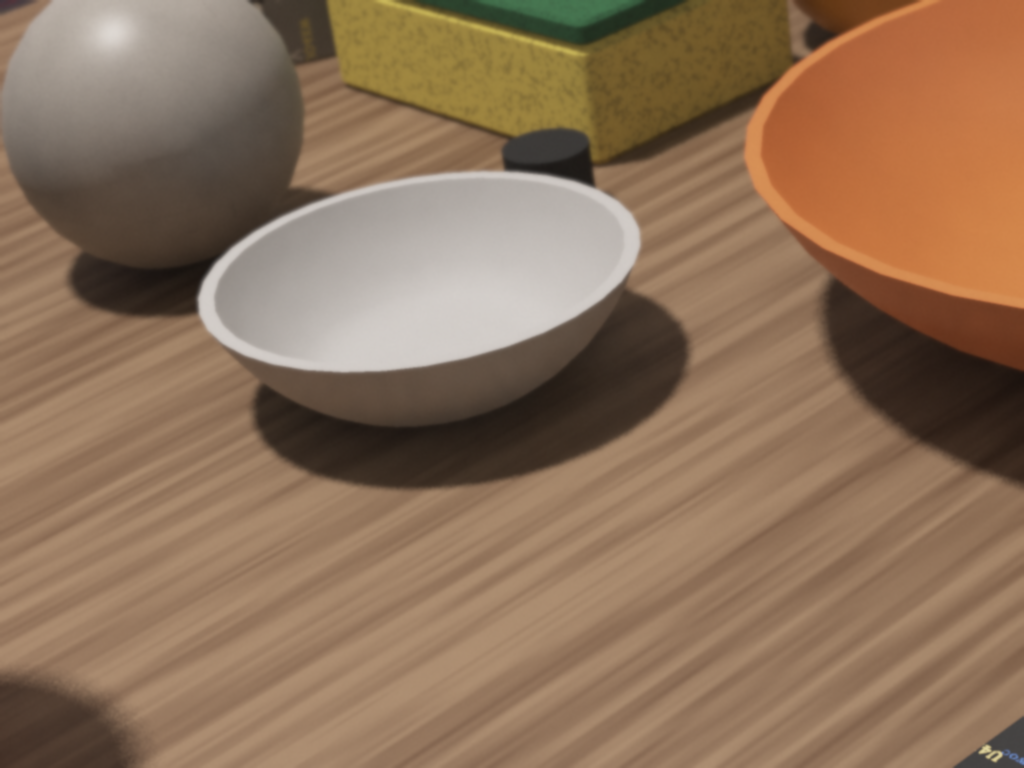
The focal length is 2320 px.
<question>what depth is the ball at (152, 125) at
Options: 483 mm | 816 mm</question>
<answer>483 mm</answer>
<question>how far away is the bowl at (423, 294) from the camera in this shot
Options: 735 mm | 206 mm | 481 mm | 314 mm</question>
<answer>481 mm</answer>
<question>Which one is less deep in the scene, the spot at pixel (42, 0) or the spot at pixel (959, 126)?
Options: the spot at pixel (959, 126) | the spot at pixel (42, 0)</question>
<answer>the spot at pixel (959, 126)</answer>
<question>What is the distance between the bowl at (423, 294) and the ball at (152, 125), measured point to point?
Options: 39 mm | 67 mm</question>
<answer>67 mm</answer>
<question>Okay, the spot at pixel (605, 552) versus the spot at pixel (195, 163): which one's closer to the camera?
Options: the spot at pixel (605, 552) | the spot at pixel (195, 163)</question>
<answer>the spot at pixel (605, 552)</answer>
<question>distance the spot at pixel (195, 163) and the spot at pixel (431, 677)
Options: 160 mm | 76 mm | 337 mm</question>
<answer>160 mm</answer>
<question>please estimate depth for the spot at pixel (53, 594)
Options: 408 mm | 717 mm</question>
<answer>408 mm</answer>
